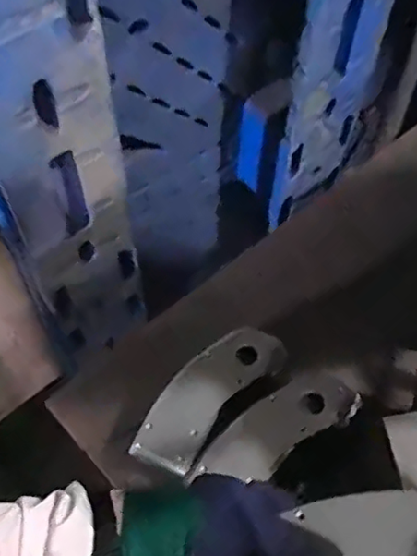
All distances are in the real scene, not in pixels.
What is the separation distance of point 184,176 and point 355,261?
1.209 feet

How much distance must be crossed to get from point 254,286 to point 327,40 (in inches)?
12.79

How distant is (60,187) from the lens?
27.88 inches

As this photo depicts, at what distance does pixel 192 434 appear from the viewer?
576 mm

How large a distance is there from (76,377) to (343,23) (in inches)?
21.83

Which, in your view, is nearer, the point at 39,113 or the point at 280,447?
the point at 280,447

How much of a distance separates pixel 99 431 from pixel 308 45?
21.47 inches

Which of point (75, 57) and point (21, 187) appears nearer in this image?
point (75, 57)

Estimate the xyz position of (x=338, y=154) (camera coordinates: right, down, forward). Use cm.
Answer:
(21.1, -18.8, 103.4)

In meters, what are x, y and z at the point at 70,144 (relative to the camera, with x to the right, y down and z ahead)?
(-0.146, -0.132, 0.671)

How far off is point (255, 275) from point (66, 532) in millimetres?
459

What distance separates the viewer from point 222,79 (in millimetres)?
955

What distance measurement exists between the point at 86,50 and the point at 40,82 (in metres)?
0.052

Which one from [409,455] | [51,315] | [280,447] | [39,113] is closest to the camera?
[409,455]

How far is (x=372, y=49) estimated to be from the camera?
35.78 inches

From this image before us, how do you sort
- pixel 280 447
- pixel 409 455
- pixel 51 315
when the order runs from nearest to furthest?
pixel 409 455, pixel 280 447, pixel 51 315

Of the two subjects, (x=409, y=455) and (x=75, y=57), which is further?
(x=75, y=57)

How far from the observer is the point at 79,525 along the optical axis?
0.374 metres

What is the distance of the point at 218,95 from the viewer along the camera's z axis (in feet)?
3.201

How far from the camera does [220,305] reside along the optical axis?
2.495 feet

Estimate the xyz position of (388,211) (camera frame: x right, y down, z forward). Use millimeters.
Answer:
(234, -77, 808)

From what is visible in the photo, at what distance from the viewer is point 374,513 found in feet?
1.334

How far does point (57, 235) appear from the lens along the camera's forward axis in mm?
754
